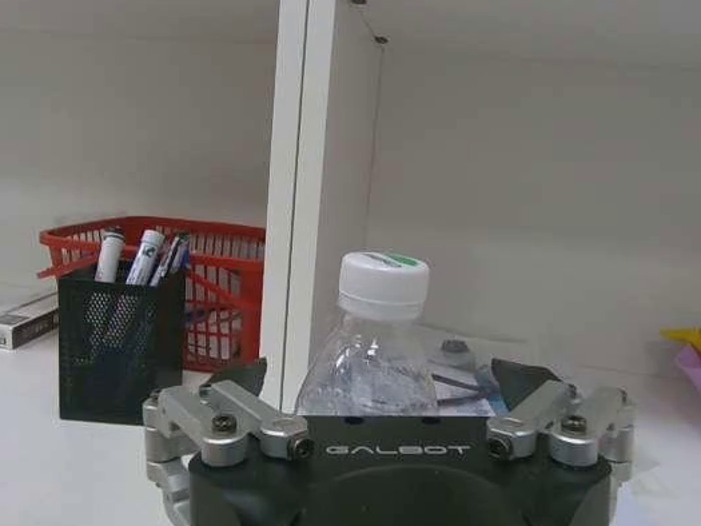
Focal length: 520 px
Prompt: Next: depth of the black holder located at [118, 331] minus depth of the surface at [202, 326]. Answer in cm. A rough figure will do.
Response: -10 centimetres

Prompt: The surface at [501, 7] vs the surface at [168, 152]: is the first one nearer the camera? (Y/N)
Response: Y

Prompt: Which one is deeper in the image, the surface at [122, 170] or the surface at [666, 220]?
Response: The surface at [122, 170]

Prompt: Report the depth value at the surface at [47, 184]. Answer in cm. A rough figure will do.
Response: 67 centimetres

